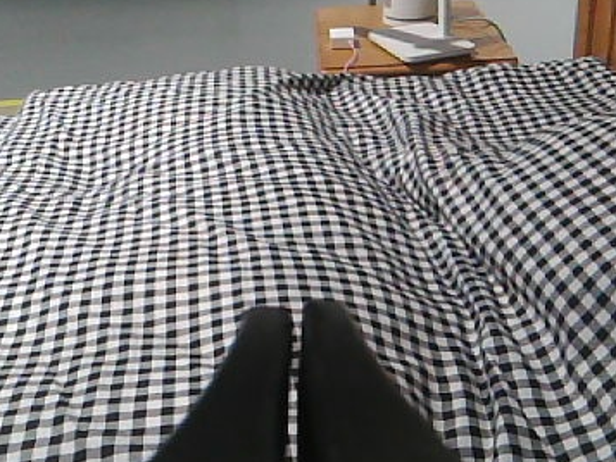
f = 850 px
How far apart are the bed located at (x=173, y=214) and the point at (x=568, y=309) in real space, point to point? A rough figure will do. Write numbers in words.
Forty-five centimetres.

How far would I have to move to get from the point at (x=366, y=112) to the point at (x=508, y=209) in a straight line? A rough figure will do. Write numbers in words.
Forty-eight centimetres.

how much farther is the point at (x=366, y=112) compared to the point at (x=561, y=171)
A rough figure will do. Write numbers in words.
Forty-five centimetres.

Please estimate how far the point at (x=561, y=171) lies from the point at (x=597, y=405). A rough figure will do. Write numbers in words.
Twenty-seven centimetres.

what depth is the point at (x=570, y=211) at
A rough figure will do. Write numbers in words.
Eighty-five centimetres.

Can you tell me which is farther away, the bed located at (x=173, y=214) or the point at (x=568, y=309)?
The bed located at (x=173, y=214).

